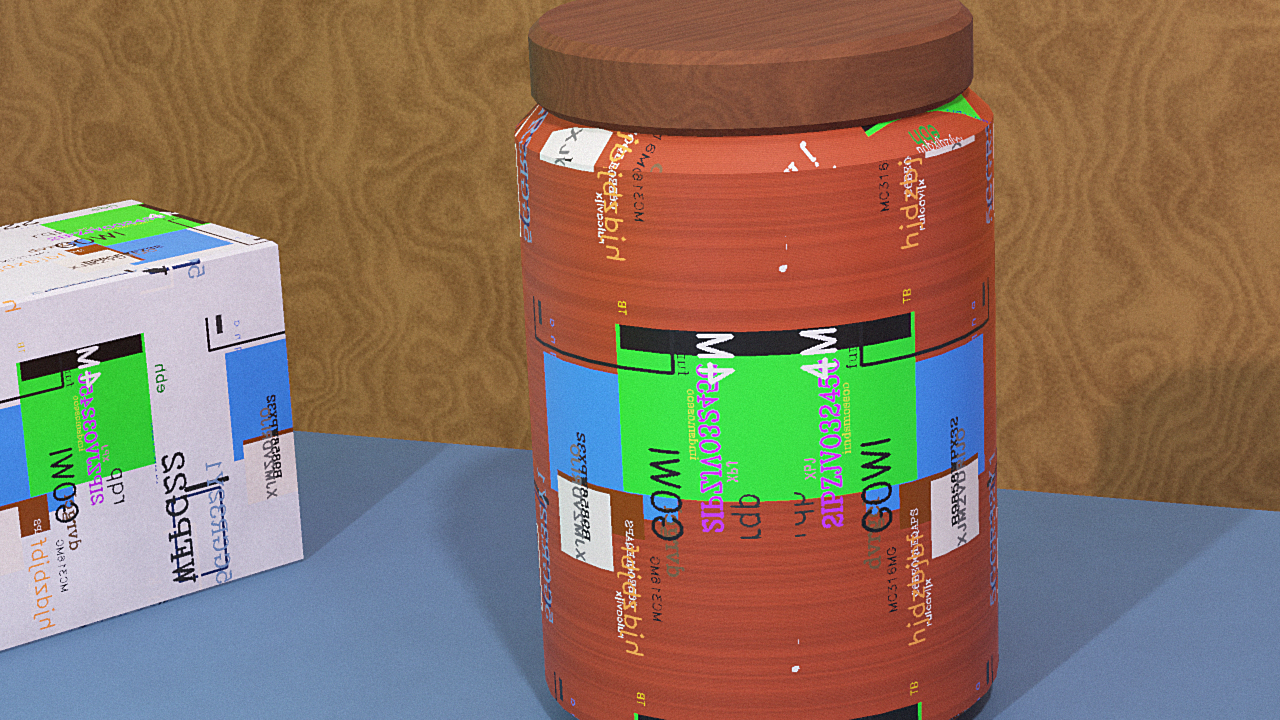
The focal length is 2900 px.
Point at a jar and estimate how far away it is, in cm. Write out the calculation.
Location: (761, 358)
Edge pixels: (527, 362), (995, 357)
Span in the image = √((995 − 527)² + (362 − 357)²) = 468 px
Real span ≈ 8.5 cm
Distance from the camera = focal length × real span / span in the image = 2900 × 8.5 / 468 = 52.7 cm
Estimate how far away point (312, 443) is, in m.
0.728
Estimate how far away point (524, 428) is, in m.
0.956
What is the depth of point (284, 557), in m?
0.642
